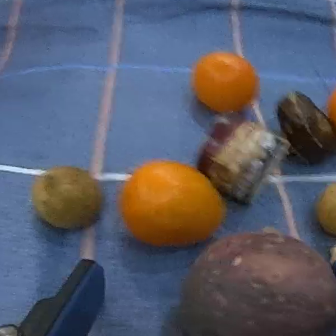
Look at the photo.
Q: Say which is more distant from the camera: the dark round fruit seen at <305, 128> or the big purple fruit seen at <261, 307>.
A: dark round fruit
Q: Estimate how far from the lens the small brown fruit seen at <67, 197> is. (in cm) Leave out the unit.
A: 12.5
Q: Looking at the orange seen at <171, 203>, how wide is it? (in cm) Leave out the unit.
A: 4.2
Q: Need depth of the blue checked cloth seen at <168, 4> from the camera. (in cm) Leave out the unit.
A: 24.4
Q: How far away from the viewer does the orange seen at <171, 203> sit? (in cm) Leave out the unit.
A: 12.2
